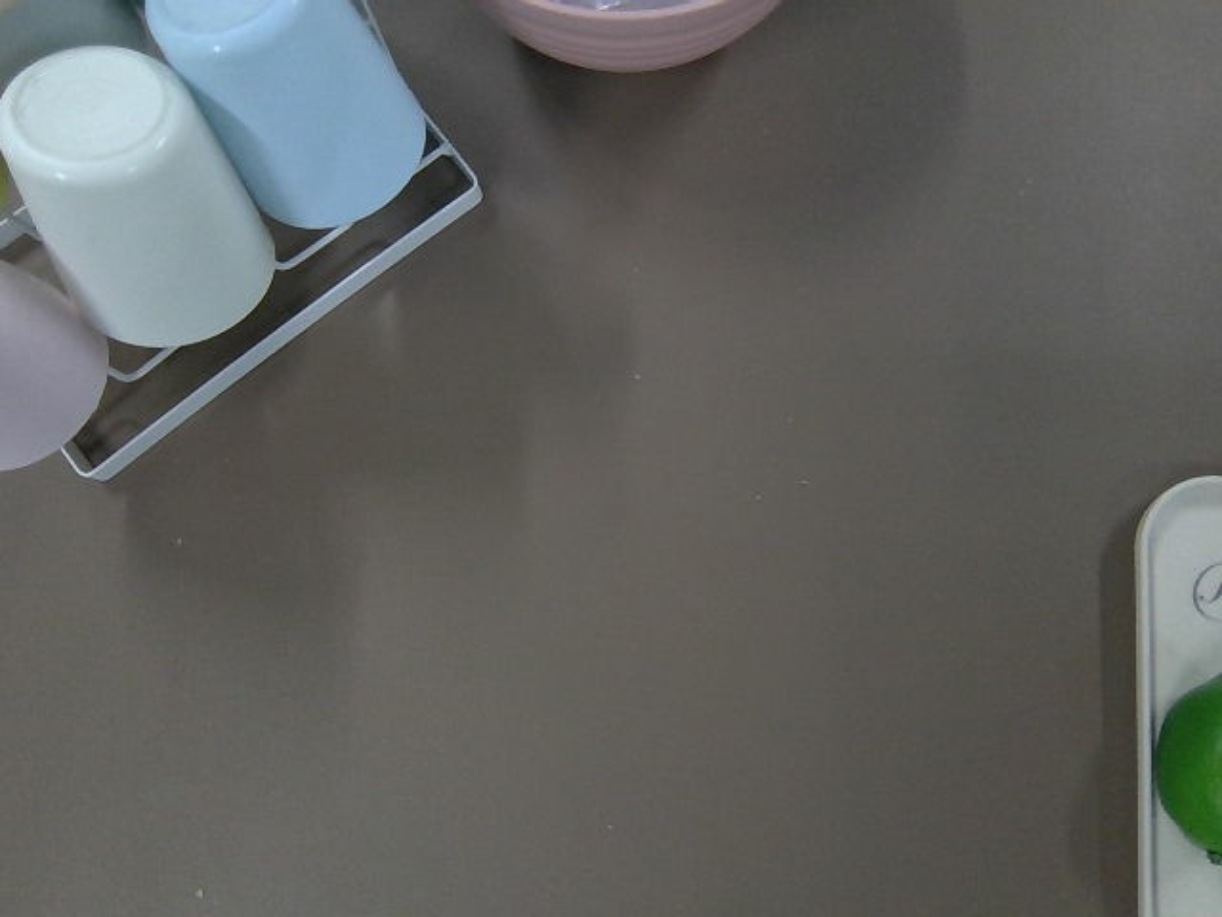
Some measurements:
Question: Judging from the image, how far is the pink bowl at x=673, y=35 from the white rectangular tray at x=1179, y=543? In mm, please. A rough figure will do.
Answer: Approximately 310 mm.

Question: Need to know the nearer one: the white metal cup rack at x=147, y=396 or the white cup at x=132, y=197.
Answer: The white cup.

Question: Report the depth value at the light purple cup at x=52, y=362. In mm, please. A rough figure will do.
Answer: Approximately 307 mm.

